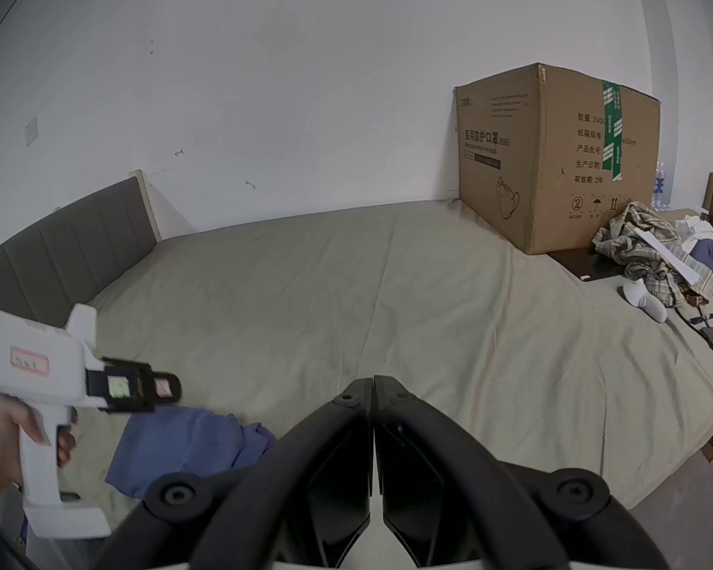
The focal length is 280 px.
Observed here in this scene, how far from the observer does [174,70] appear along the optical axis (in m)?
0.82

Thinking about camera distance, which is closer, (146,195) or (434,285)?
(434,285)

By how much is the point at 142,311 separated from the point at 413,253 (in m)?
0.77

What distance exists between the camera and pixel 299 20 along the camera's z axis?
0.75 meters

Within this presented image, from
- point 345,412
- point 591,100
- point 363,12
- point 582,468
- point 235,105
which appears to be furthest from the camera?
point 235,105

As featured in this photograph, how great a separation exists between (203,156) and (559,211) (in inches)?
53.66

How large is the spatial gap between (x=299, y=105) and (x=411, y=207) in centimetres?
62.1

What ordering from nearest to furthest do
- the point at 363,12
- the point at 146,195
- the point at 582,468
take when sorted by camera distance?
the point at 582,468
the point at 363,12
the point at 146,195

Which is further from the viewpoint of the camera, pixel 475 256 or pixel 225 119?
pixel 225 119

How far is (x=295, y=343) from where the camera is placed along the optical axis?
488 mm

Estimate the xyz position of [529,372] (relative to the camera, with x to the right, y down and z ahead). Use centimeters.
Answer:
(25.4, 13.7, 35.3)

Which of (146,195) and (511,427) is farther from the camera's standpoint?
(146,195)

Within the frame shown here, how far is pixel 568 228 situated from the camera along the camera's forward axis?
23.77 inches

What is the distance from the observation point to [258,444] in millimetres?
304

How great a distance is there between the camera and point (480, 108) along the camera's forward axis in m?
0.75

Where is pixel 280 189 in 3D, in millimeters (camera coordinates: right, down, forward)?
(-337, -410, 1139)

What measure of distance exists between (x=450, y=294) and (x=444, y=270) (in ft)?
0.33

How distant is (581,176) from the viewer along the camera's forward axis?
52.4 centimetres

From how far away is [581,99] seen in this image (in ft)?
1.38

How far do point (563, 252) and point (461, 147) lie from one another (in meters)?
0.62

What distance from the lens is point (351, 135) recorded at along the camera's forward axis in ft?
3.36

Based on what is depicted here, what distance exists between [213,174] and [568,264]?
1370 millimetres

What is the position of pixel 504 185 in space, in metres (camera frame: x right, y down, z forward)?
(0.438, -0.291, 0.714)
